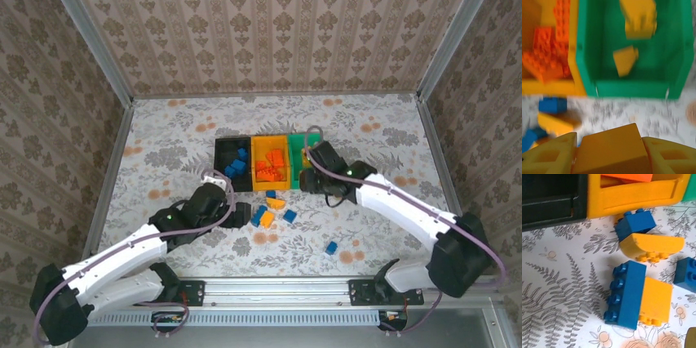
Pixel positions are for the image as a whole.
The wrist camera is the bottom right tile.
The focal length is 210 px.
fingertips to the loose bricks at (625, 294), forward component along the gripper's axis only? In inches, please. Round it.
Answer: 4 in
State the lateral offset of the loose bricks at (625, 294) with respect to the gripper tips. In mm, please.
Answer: right by 40 mm
